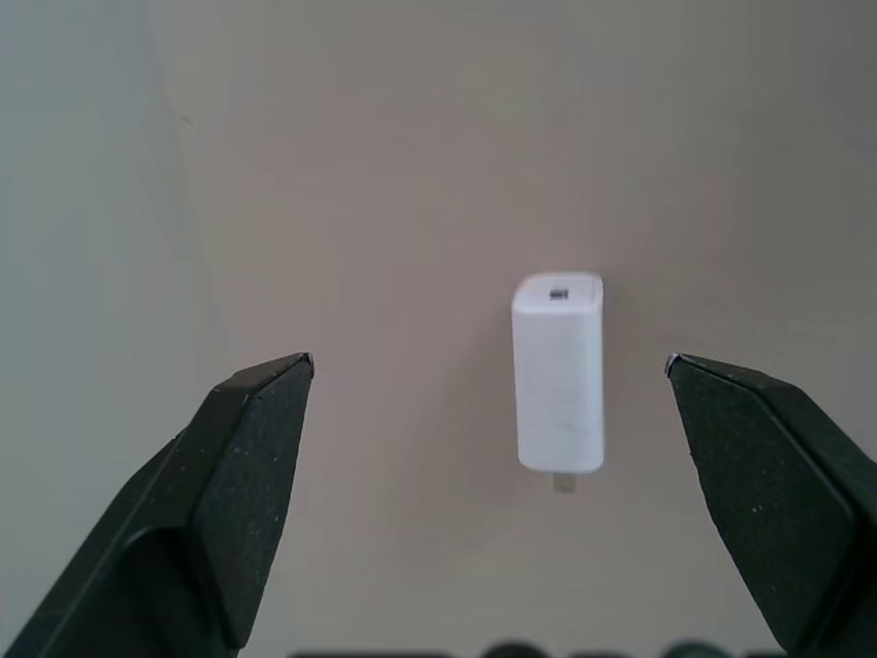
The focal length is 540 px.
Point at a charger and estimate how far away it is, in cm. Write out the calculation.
Position in the image: (558, 374)
Opposite edges: (514, 381), (602, 381)
Span in the image = 602 − 514 = 88 px
Real span ≈ 2.2 cm
Distance = focal length × real span / span in the image = 540 × 2.2 / 88 = 13.5 cm
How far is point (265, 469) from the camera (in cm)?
7.7
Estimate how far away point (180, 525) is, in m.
0.058
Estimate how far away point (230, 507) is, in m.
0.066
